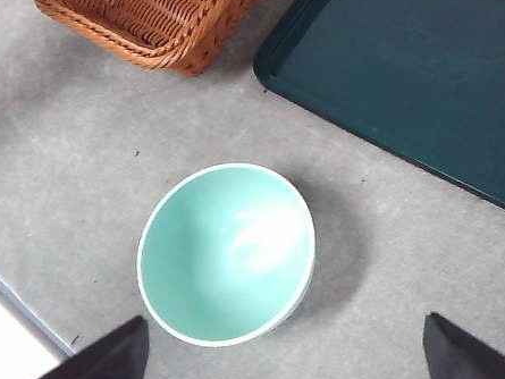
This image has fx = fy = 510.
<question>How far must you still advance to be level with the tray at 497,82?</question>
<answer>0.269 metres</answer>
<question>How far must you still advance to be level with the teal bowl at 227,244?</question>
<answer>0.243 metres</answer>
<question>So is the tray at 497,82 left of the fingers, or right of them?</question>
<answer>Right</answer>
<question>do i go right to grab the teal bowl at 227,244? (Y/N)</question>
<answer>N</answer>
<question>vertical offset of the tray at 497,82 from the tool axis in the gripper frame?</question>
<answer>0.024 metres up</answer>
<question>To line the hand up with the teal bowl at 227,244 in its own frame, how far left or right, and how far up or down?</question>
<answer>0.044 metres left; 0.092 metres down</answer>
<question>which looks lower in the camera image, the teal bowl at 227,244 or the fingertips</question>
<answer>The fingertips</answer>
